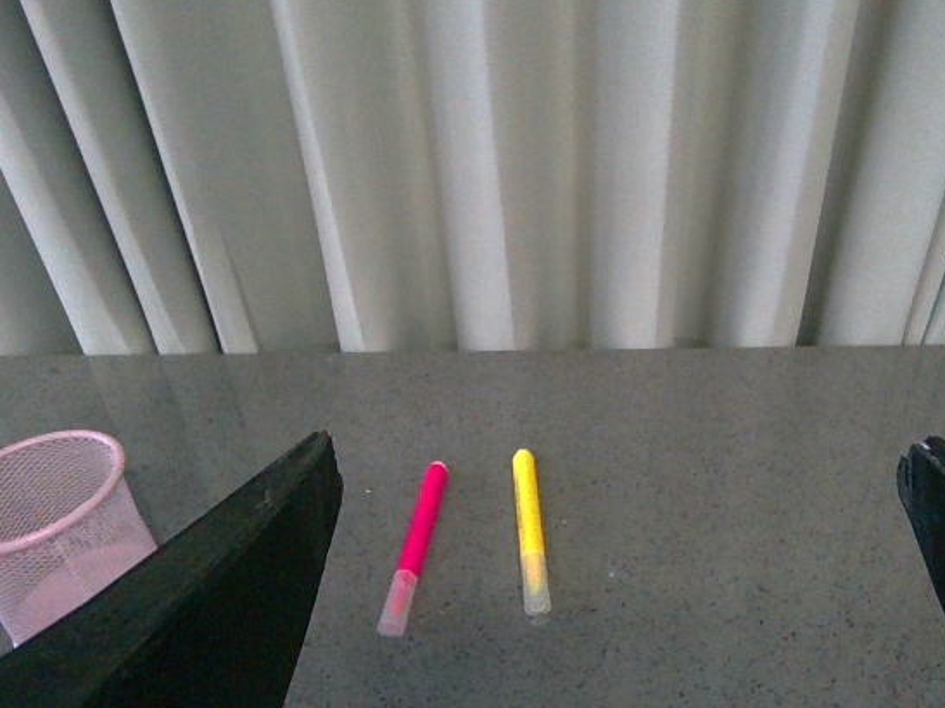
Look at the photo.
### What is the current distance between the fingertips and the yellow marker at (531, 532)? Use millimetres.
373

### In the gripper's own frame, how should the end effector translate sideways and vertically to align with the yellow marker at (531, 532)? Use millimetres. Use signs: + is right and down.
(-23, 286)

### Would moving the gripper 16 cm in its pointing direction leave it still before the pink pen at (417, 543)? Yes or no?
yes

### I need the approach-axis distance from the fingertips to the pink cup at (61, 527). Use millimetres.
162

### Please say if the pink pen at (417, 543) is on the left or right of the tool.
left

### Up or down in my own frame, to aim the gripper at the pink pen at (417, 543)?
down

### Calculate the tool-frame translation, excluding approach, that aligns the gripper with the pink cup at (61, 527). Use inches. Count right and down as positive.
(-10.0, 7.8)

